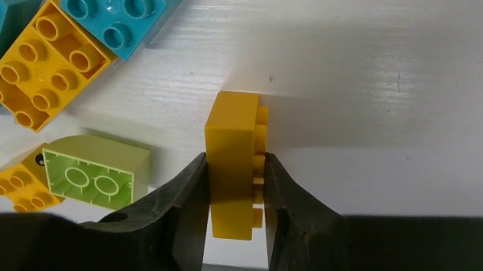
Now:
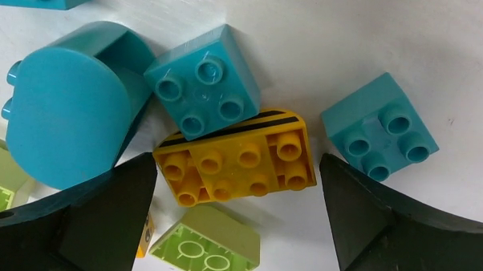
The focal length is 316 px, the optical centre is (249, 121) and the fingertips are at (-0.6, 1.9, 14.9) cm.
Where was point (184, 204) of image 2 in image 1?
[26, 125]
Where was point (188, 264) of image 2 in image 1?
[81, 193]
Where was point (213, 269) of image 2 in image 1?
[108, 194]
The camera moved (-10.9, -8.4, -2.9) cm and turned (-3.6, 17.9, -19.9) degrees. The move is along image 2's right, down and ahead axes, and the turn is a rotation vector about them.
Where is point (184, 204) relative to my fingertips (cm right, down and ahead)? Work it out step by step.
Match in image 1: (26, 125)
Lens distortion: small
Corrected for the turn = (26, 125) rotated by (3.6, -17.9, 19.9) degrees = (-151, -22)
Parallax in x = -151 - 184 = -335 px
Pixels from centre = -151 - 249 = -400 px
Depth = (focal length * move right - pixels from centre * move ahead) / parallax = (316 * (-10.9) - (-400) * (-2.9)) / (-335) = (-3444.4 - 1160) / (-335) = -4604.4 / (-335) = 13.7 cm
Right of the camera = (x - centre x) * depth / focal length = (184 - 249) * 13.7 / 316 = -2.8 cm
Down from the camera = (y - centre y) * depth / focal length = (204 - 121) * 13.7 / 316 = 3.6 cm
From the fingertips = (right, down, depth) - fingertips = (-2.8, 3.6, 13.7) - (-0.6, 1.9, 14.9) = (-2.2, 1.7, -1.2) cm
Between the fingers? maybe
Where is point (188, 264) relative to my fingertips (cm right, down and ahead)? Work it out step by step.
Match in image 1: (81, 193)
Lens distortion: small
Corrected for the turn = (81, 193) rotated by (3.6, -17.9, 19.9) degrees = (-90, 92)
Parallax in x = -90 - 188 = -278 px
Pixels from centre = -90 - 249 = -339 px
Depth = (focal length * move right - pixels from centre * move ahead) / parallax = (316 * (-10.9) - (-339) * (-2.9)) / (-278) = (-3444.4 - 983.1) / (-278) = -4427.5 / (-278) = 15.9 cm
Right of the camera = (x - centre x) * depth / focal length = (188 - 249) * 15.9 / 316 = -3.1 cm
Down from the camera = (y - centre y) * depth / focal length = (264 - 121) * 15.9 / 316 = 7.2 cm
From the fingertips = (right, down, depth) - fingertips = (-3.1, 7.2, 15.9) - (-0.6, 1.9, 14.9) = (-2.5, 5.3, 1.0) cm
Between the fingers? no
